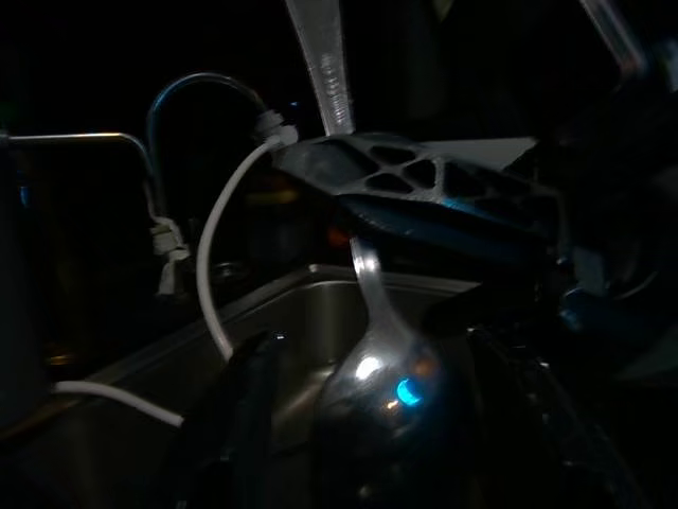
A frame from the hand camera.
1. When you look at this picture and think about how far things are from the camera, which would you say is nearer, the spot at pixel [435, 439] or the spot at pixel [36, 398]?
spot at pixel [435, 439]
2. Order the spot at pixel [136, 428] and the spot at pixel [389, 476] by distance to the camera: which is closest?
spot at pixel [389, 476]
3. Find the distance between the spot at pixel [43, 425] and the camera. Give it in mm.
371
4. what depth is the spot at pixel [149, 143] at
Give it in mm.
499
5. Estimate depth: the spot at pixel [385, 354]. Give it in mm.
98
